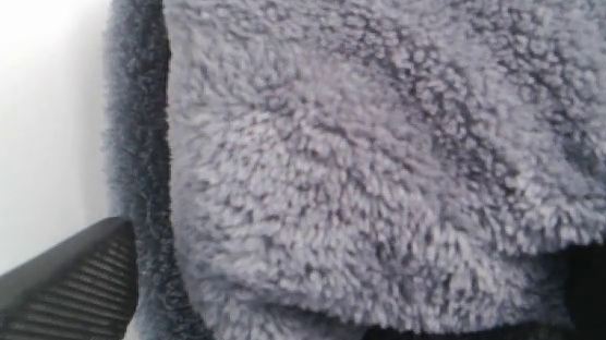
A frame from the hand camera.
Query: What is the Euclidean distance from the gripper fingertips to the towel at x=420, y=221 (millimeters)? No need to be exact.
Result: 32 mm
